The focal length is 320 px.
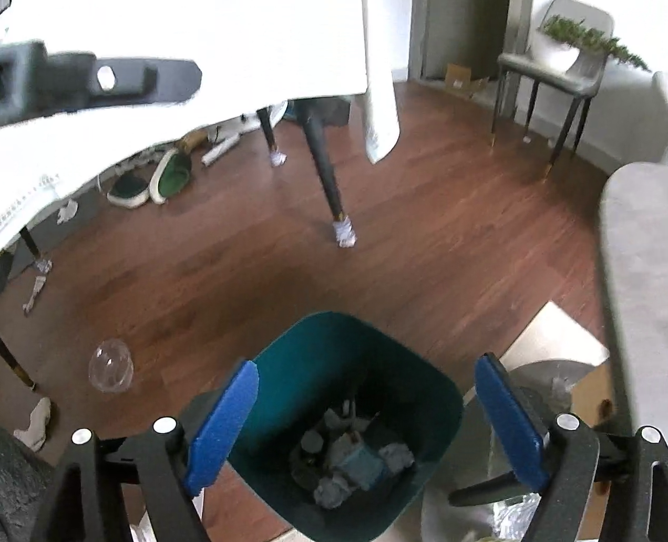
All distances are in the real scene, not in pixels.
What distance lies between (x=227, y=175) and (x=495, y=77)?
225.2cm

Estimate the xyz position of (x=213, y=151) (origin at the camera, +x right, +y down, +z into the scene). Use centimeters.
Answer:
(-52.6, -50.6, 125.1)

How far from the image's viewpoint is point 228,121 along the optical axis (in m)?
1.46

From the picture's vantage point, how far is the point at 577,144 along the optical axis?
1.16 meters

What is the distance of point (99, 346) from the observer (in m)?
0.63

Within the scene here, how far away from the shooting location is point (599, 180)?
1072 millimetres

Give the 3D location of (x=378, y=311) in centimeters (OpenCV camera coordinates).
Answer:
(9.9, 9.2, 71.9)

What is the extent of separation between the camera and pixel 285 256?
2.807ft

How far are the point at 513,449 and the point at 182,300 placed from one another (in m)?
0.83

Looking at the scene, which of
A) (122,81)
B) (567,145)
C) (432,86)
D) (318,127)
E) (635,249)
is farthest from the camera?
(432,86)

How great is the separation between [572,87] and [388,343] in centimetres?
117.5

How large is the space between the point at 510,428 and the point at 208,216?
105.9 cm

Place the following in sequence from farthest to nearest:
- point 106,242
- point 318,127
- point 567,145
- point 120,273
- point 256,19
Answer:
1. point 567,145
2. point 106,242
3. point 120,273
4. point 318,127
5. point 256,19

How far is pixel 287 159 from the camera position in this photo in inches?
47.87

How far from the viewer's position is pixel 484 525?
0.988 feet

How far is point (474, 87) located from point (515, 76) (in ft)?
1.56

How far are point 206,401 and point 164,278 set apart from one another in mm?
864

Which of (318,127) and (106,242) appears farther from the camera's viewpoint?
(106,242)

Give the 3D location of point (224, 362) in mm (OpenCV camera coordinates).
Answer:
(-241, 197, 654)

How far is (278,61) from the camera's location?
0.42 m

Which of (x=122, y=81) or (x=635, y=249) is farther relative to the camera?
(x=635, y=249)

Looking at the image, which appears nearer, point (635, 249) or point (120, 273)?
point (635, 249)

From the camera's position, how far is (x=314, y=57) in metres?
0.43
